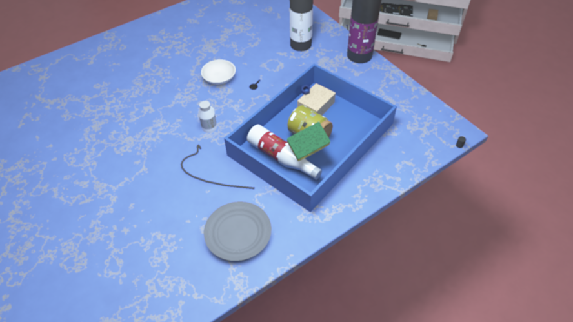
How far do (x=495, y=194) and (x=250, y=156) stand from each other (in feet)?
4.609

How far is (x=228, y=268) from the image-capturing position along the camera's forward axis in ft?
3.651

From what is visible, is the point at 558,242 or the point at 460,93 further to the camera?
the point at 460,93

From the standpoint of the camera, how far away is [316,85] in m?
1.437

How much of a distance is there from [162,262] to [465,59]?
2.271 m

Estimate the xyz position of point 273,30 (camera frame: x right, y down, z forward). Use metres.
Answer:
(-0.048, -0.474, 1.691)

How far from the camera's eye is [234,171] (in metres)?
1.293

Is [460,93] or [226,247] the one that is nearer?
[226,247]

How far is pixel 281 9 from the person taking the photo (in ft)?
5.807

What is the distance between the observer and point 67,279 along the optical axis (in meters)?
1.101

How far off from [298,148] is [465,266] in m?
1.110

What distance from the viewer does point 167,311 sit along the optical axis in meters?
1.049

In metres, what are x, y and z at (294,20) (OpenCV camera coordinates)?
(0.026, -0.457, 1.525)

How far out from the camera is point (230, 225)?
1181 mm

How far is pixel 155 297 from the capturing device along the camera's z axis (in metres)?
1.071

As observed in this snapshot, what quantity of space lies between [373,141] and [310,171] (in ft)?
0.738

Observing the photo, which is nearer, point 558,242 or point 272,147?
point 272,147
